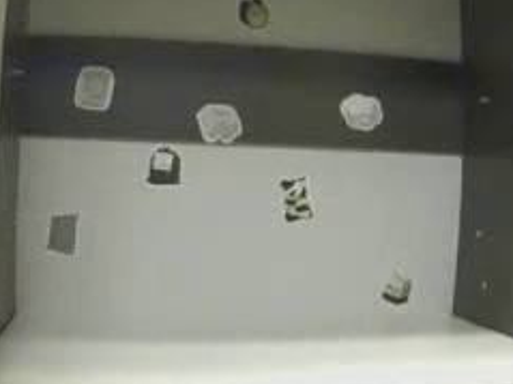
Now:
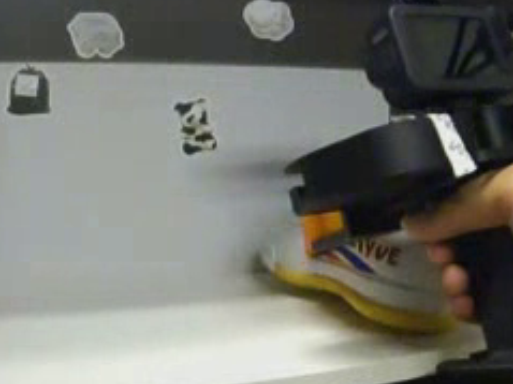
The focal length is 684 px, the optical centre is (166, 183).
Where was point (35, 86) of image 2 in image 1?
[169, 163]
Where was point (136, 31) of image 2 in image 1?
[251, 120]
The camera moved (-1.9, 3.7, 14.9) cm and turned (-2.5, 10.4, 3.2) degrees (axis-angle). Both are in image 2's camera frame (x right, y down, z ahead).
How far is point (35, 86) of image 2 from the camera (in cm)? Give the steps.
In image 1: (169, 163)
Lens distortion: too large to triangulate
Depth ≈ 55.1 cm
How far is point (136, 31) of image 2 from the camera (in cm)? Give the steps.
In image 1: (251, 120)
Lens distortion: too large to triangulate
Depth ≈ 57.0 cm
